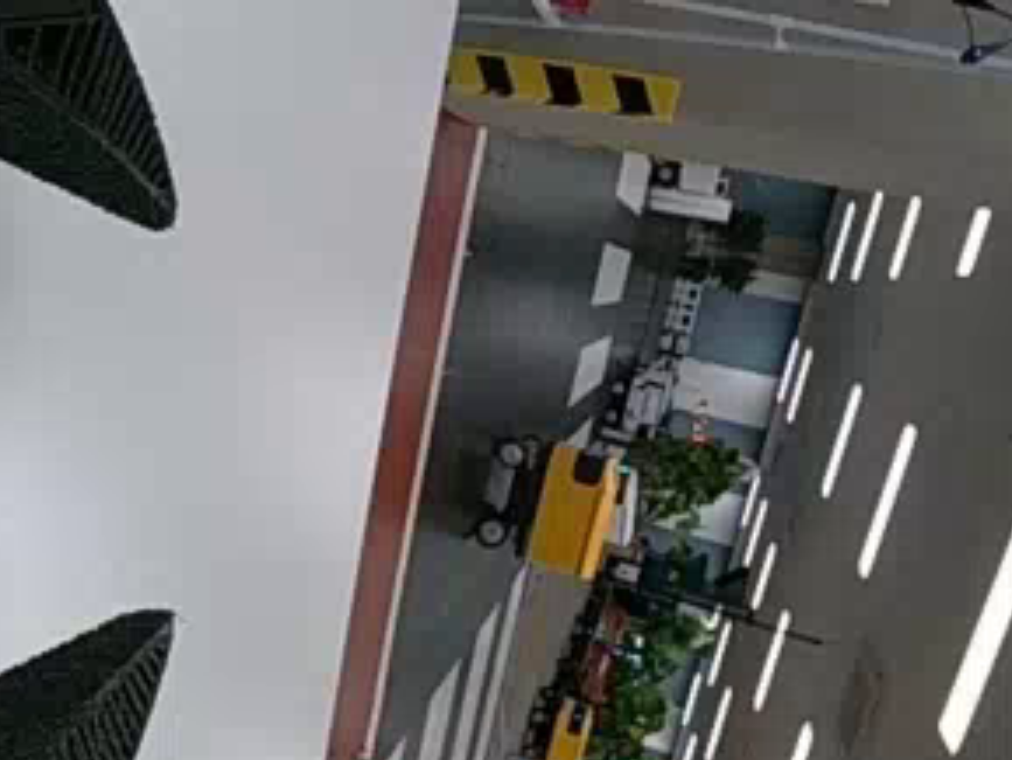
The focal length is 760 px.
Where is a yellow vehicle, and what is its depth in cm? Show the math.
Pixel: (583, 478)
Edges: (559, 570), (588, 458)
Apparent size = √((588 − 559)² + (570 − 458)²) = 116 px
Physical size ≈ 67.4 cm
Depth = focal length × physical size ÷ apparent size = 760 × 67.4 ÷ 116 = 441.6 cm
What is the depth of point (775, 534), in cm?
1065.1
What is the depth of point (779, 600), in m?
9.41
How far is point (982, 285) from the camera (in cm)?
516.3
